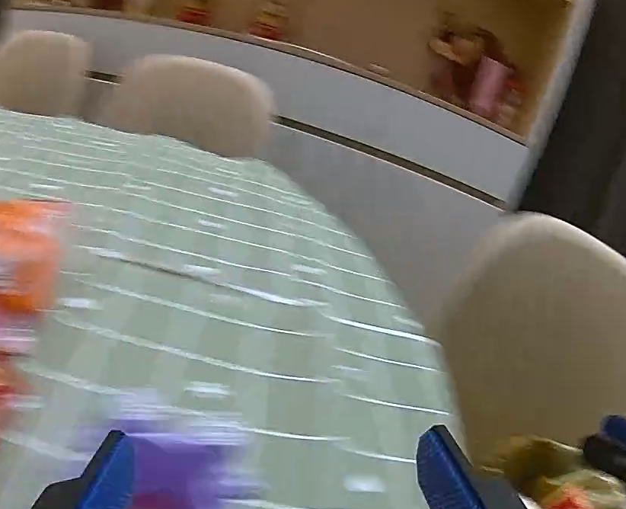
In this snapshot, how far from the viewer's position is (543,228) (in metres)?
0.62

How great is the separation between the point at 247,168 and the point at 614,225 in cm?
271.8

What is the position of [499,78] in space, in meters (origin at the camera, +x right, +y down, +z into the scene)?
(0.579, -0.556, 1.302)

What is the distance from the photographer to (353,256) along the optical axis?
1.689ft

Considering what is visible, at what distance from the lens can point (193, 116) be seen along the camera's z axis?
0.98 meters

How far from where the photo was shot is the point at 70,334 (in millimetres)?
257

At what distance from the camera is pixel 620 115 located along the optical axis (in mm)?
2399

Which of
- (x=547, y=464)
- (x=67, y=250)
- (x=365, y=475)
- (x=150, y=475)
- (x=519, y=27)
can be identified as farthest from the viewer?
(x=519, y=27)

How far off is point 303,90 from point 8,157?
889 millimetres

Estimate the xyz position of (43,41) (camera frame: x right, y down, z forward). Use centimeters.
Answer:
(-71.2, -61.7, 104.0)

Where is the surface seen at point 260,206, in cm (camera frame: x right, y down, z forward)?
(-6.2, -5.9, 56.0)

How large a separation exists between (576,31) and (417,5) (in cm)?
51.0

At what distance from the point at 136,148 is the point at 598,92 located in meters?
2.81

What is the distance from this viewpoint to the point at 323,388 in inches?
11.66

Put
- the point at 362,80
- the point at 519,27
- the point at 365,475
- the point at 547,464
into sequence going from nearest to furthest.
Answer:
the point at 365,475, the point at 547,464, the point at 362,80, the point at 519,27

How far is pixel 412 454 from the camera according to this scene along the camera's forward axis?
26.7 centimetres

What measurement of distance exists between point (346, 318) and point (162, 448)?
0.800 ft

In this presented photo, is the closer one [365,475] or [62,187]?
[365,475]

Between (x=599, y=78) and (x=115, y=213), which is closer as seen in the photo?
(x=115, y=213)

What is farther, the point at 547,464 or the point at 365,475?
the point at 547,464

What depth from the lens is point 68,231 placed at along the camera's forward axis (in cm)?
36.5

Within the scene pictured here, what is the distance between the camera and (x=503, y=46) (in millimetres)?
1362

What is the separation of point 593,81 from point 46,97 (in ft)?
9.29
